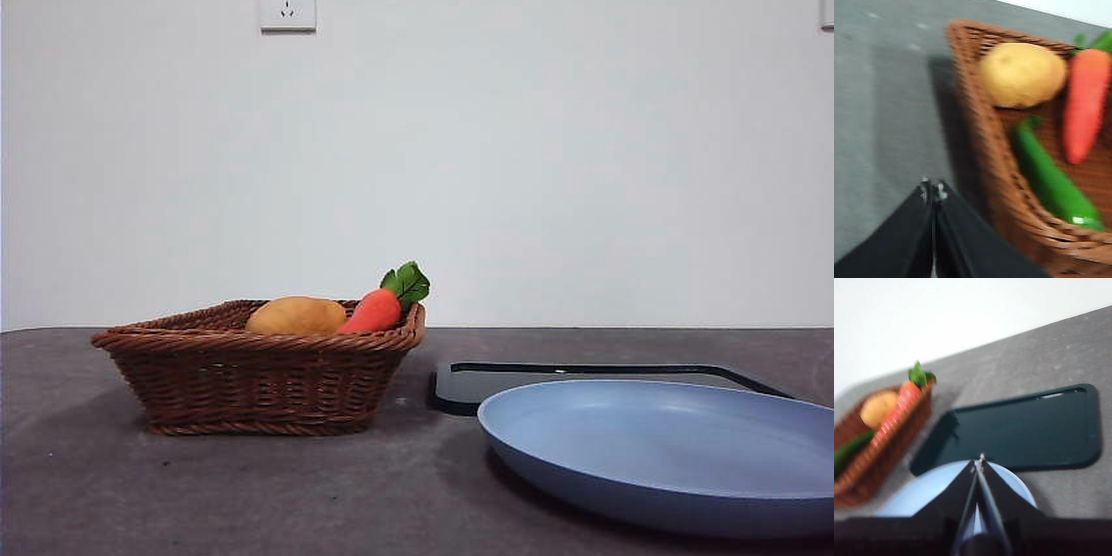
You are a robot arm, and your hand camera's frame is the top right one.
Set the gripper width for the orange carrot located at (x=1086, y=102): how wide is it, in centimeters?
3.4 cm
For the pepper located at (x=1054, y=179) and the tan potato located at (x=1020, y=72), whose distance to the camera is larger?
the tan potato
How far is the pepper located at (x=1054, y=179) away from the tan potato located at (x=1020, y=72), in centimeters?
12.8 cm
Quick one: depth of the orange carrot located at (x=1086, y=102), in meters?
0.427 m
